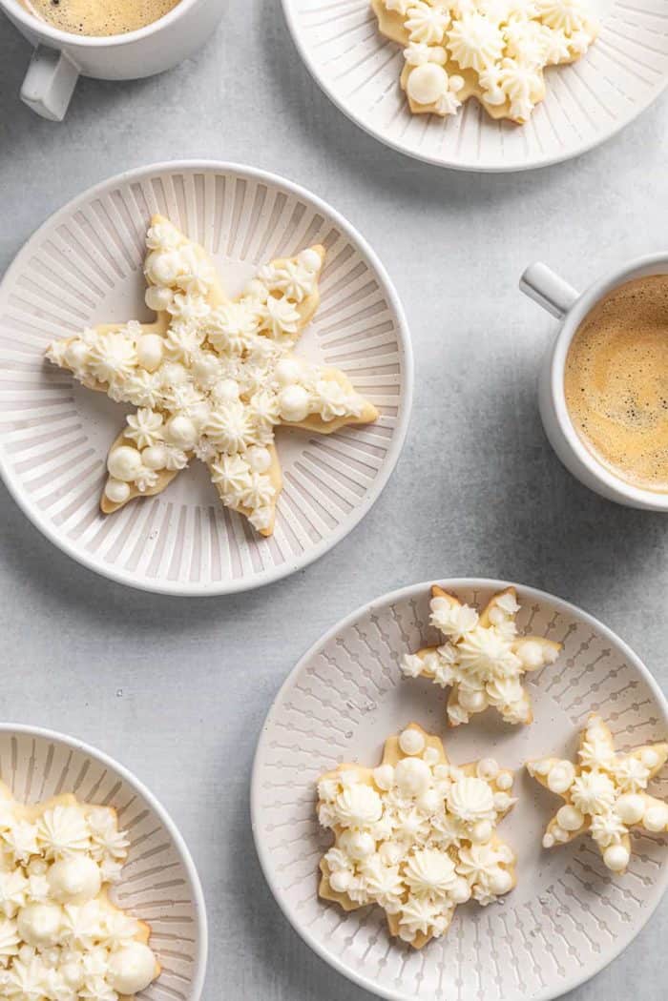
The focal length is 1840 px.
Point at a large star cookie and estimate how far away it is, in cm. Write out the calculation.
Pixel: (211, 377)
Endpoints: (109, 513), (275, 260)
Size in pixels = sqrt((275 - 109)**2 + (513 - 260)**2) = 303 px
Real size ~ 11.3 cm
Distance = focal length * real size / size in pixels = 1840 * 11.3 / 303 = 68.6 cm
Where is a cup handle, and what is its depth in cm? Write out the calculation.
Pixel: (49, 83)
Endpoints: (48, 118), (52, 49)
Size in pixels = sqrt((52 - 48)**2 + (118 - 49)**2) = 69 px
Real size ~ 2.5 cm
Distance = focal length * real size / size in pixels = 1840 * 2.5 / 69 = 66.7 cm
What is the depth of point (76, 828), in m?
0.680
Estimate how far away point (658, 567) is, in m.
0.721
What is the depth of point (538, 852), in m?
0.704
